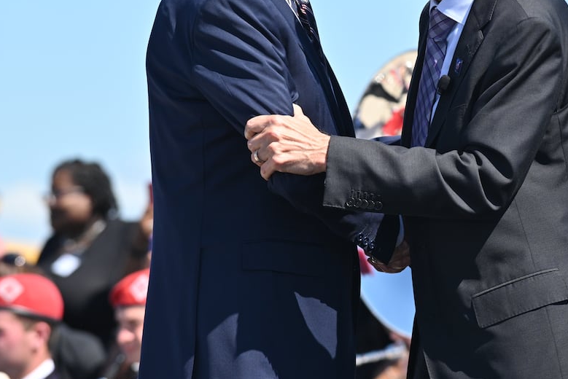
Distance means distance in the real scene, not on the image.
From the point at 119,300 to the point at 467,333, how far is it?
6.19m

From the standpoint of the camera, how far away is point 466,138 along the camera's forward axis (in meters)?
5.83

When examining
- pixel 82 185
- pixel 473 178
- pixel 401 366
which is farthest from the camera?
pixel 82 185

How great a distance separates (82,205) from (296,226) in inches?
352

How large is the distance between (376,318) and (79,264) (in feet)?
7.56

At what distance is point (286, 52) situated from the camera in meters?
6.29

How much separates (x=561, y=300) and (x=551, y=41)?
0.54 m

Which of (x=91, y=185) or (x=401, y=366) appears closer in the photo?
(x=401, y=366)

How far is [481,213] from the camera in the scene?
5.74 m

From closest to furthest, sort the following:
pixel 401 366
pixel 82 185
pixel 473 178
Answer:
1. pixel 473 178
2. pixel 401 366
3. pixel 82 185

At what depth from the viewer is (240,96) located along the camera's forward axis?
592cm

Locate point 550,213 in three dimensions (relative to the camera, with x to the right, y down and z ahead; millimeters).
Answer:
(553, 51, 5887)

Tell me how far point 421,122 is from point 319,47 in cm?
38

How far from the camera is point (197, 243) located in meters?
6.11

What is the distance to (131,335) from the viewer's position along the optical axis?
11.7 metres

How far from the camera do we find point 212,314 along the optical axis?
6.04 metres

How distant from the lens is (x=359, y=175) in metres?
5.81

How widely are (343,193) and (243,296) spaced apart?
0.38 m

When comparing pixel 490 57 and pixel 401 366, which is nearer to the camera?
pixel 490 57

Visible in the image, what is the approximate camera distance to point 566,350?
581cm

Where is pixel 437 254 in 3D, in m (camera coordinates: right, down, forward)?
(0.32, 0.14, 6.00)

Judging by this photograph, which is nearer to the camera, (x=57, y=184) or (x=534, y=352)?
(x=534, y=352)

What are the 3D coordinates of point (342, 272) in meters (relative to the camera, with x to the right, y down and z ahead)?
(0.13, 0.19, 6.34)
